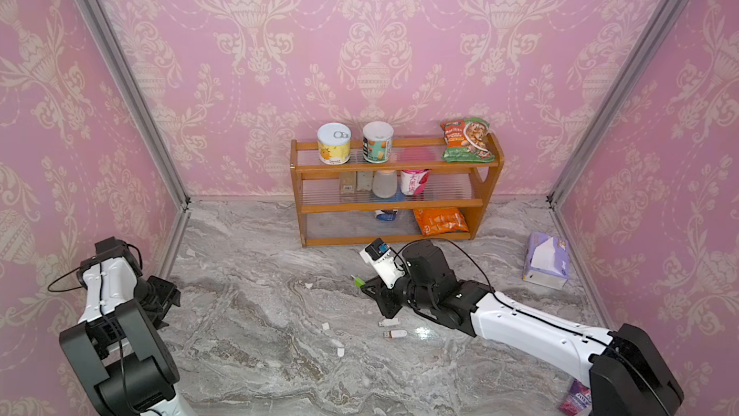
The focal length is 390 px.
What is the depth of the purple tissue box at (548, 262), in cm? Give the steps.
Edges: (544, 287), (551, 236)
True span ≈ 13.6 cm
Span in pixels = √((551 − 544)² + (287 − 236)²) = 51 px
Distance = focal length × true span ÷ span in pixels = 390 × 13.6 ÷ 51 = 104.0 cm
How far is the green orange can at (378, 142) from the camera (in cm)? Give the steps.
Edges: (378, 120), (378, 163)
True span ≈ 9.6 cm
Span in pixels = 163 − 120 = 43 px
Distance = focal length × true span ÷ span in pixels = 390 × 9.6 ÷ 43 = 87.1 cm
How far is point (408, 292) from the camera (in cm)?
71.5
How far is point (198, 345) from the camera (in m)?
0.928
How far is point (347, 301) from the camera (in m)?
0.998
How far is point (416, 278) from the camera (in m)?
0.672
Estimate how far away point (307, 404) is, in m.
0.843
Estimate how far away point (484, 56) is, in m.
0.910
